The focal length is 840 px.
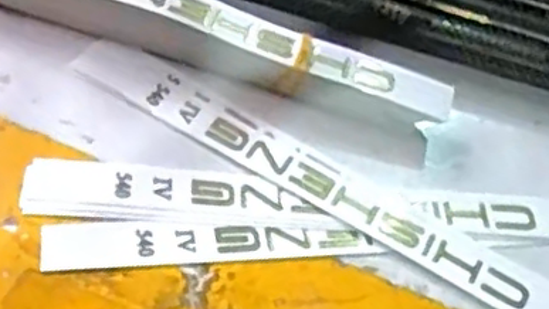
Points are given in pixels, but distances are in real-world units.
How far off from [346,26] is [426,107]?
5.3 centimetres

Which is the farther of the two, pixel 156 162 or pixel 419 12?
pixel 419 12

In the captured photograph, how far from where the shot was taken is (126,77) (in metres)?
0.358

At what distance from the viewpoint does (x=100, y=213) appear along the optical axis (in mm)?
318

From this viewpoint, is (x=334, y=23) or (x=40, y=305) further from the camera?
(x=334, y=23)

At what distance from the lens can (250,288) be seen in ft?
1.024

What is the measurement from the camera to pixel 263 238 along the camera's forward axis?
1.069 feet

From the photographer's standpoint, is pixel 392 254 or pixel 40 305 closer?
pixel 40 305

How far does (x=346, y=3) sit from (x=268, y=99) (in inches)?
2.49

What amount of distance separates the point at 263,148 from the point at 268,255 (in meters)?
0.050

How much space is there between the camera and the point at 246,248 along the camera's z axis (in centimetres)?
32.2

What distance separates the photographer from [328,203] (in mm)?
338

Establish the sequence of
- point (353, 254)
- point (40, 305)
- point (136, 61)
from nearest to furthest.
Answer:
point (40, 305), point (353, 254), point (136, 61)

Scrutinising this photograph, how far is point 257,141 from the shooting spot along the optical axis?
351 millimetres

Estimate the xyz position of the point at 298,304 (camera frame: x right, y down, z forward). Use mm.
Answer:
(9, 55, 313)

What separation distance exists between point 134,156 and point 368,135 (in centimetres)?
10.0

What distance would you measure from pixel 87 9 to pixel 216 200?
0.342ft

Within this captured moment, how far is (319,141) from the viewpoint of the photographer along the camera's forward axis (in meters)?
0.356

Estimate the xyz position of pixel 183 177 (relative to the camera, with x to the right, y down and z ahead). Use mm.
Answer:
(-36, 9, 335)

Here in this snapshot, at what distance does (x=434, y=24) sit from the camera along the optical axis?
1.277 ft

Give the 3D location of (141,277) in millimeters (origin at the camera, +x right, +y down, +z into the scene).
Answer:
(-49, 45, 306)

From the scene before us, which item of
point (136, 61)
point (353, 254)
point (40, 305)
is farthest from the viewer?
point (136, 61)

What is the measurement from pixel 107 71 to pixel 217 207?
8.1 cm
